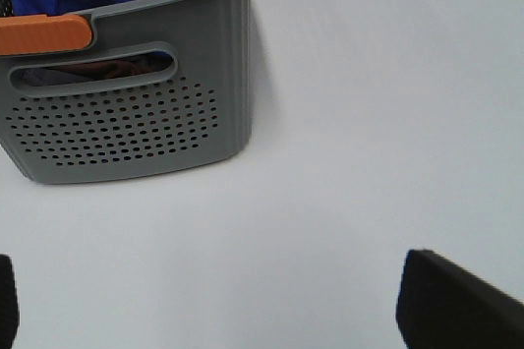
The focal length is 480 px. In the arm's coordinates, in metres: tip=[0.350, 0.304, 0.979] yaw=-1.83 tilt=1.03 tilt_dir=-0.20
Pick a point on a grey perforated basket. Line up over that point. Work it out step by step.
Grey perforated basket: pixel (131, 103)
Going straight down, the gripper lands: below the image
Error right in the image ≈ -0.071 m
Error up in the image ≈ 0.218 m
Image right, in the arm's axes = (cos(yaw), sin(yaw)) = (cos(-1.83), sin(-1.83)) = (-0.256, -0.967)
Image up, in the arm's axes = (-sin(yaw), cos(yaw)) = (0.967, -0.256)
Move = error right × image right + error up × image up = -0.071 × (-0.256, -0.967) + 0.218 × (0.967, -0.256) = (0.229, 0.013) m
Target = tip + move = (0.350, 0.304) + (0.229, 0.013) = (0.579, 0.317) m
Distance to move = √(0.229² + 0.013²) = 0.229 m
Lined up already (within 0.02 m)? 0.229 ≥ 0.02, so no
